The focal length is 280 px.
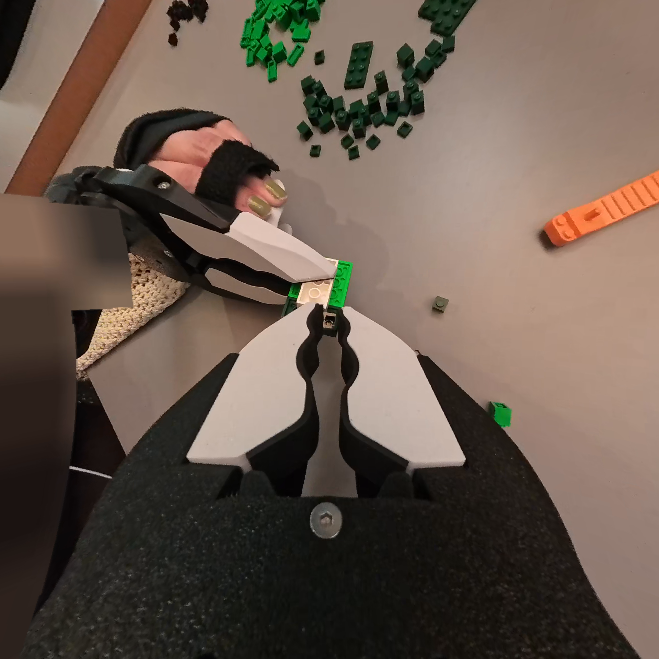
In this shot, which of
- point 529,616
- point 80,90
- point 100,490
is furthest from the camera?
point 80,90

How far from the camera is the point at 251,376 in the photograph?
86 millimetres

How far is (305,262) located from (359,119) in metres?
0.138

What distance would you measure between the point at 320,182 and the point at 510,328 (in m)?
0.176

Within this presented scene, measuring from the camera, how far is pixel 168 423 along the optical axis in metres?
0.071

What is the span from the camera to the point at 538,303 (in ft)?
0.546

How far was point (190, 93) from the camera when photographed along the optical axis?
0.917 feet

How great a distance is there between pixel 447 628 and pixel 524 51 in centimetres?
27.7

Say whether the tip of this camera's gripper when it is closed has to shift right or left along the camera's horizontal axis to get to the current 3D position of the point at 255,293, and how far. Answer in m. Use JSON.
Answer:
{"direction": "left", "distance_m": 0.049}

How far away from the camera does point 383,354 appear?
0.095 metres

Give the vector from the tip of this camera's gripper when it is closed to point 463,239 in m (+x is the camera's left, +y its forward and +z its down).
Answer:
(-0.089, 0.039, -0.050)

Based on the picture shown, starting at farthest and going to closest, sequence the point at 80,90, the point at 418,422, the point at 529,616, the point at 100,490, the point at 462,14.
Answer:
the point at 80,90
the point at 100,490
the point at 462,14
the point at 418,422
the point at 529,616

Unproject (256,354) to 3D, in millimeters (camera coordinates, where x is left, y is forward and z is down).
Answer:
(25, 94, 9)

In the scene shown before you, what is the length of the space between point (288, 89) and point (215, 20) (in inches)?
5.07

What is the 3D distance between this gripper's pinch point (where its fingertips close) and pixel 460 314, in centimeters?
9.4

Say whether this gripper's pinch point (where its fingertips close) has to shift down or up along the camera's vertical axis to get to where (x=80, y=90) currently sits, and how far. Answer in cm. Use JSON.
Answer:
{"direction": "up", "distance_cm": 27.0}

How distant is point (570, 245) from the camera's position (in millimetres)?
162

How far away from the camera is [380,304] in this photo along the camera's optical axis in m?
0.201

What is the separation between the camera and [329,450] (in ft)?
0.692

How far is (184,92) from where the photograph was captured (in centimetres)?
28.3

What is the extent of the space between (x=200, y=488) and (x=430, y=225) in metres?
0.195

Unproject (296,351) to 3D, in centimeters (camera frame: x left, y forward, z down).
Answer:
(1.1, 9.5, 0.8)

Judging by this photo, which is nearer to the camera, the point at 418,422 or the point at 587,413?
the point at 418,422

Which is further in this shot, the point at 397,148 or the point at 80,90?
the point at 80,90

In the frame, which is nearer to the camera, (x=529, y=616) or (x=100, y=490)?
(x=529, y=616)

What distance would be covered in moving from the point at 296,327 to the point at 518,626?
9.0 cm

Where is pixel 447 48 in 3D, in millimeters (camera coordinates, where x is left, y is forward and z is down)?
(-80, 188, -191)
